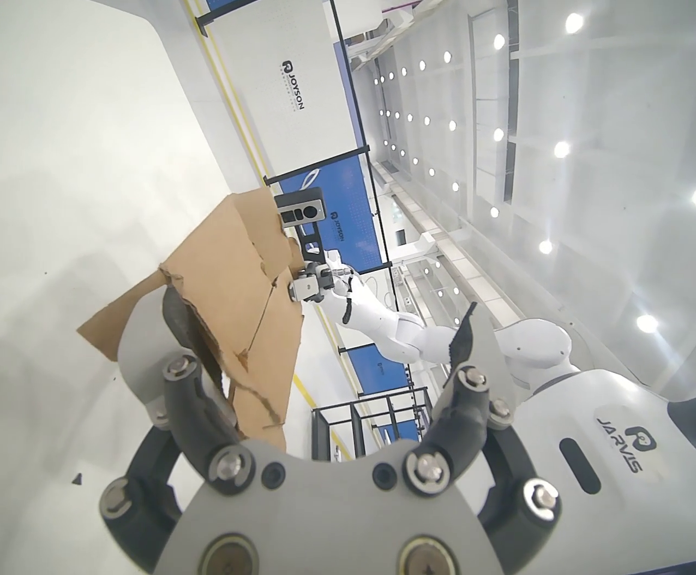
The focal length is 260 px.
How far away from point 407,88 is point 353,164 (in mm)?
5447

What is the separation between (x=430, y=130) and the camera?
6505 millimetres

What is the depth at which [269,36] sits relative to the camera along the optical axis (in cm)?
211.8

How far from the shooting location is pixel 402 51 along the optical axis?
624.8 cm

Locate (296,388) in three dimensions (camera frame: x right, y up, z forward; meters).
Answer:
(-0.448, -0.878, 2.226)

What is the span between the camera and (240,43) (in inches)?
83.97

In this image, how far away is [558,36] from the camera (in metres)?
3.29

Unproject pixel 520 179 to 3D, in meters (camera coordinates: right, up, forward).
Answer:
(3.077, 1.914, 4.714)

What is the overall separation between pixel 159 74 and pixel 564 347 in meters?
0.83

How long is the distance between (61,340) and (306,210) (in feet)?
0.88

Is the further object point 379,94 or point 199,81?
point 379,94

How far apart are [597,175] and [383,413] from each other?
433.8 centimetres

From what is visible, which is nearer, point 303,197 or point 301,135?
point 303,197

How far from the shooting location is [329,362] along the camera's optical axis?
3594mm

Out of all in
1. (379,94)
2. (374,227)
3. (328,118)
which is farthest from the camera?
(379,94)

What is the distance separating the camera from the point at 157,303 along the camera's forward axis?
0.294 ft

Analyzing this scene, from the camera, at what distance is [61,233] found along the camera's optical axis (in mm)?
184
